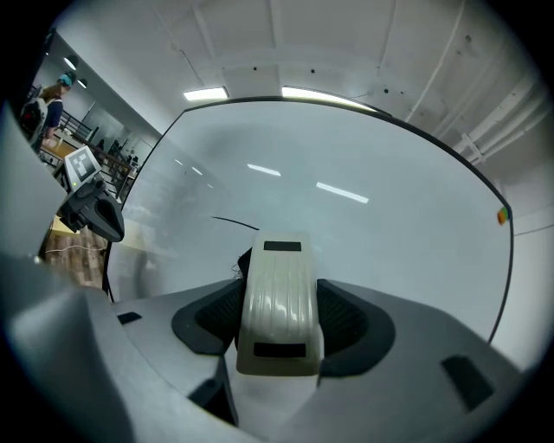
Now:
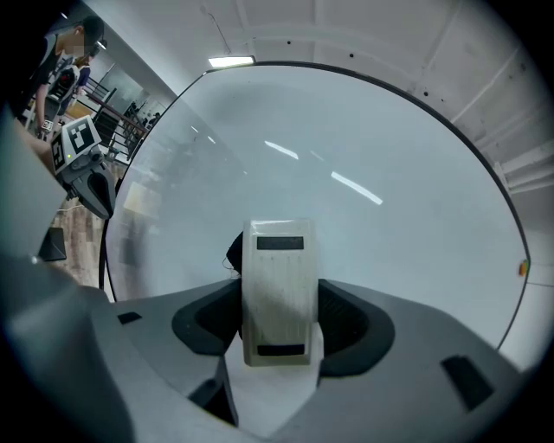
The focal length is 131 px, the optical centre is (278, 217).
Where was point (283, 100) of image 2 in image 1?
[249, 133]
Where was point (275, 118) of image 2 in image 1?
[245, 148]
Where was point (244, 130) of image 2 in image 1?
[223, 160]
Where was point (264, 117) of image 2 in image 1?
[237, 148]
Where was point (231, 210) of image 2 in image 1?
[221, 220]
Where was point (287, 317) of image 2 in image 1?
moved
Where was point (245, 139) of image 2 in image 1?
[225, 167]
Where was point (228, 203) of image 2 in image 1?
[219, 215]
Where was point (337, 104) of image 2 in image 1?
[288, 128]
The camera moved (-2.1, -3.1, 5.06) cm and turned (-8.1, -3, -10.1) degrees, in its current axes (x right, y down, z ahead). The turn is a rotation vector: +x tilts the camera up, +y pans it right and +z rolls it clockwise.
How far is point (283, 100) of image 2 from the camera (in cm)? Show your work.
Same point in image 1: (249, 133)
Lens distortion: too large to triangulate
Depth ~ 16.9 cm
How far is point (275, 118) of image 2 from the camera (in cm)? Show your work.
Same point in image 1: (245, 148)
Lens distortion: too large to triangulate
Depth ~ 16.5 cm
